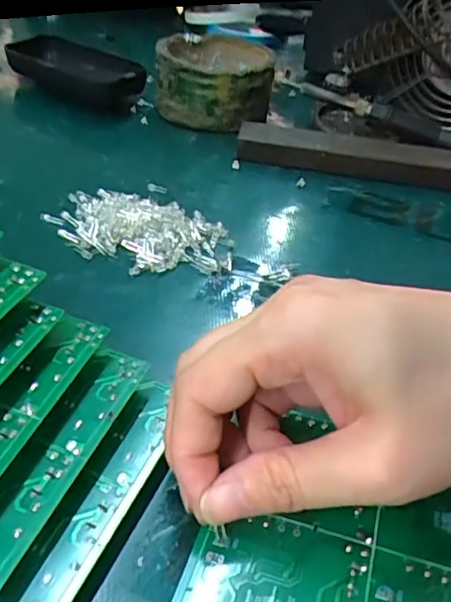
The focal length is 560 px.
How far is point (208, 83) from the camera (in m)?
0.38
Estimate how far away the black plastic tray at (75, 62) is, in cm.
41.0
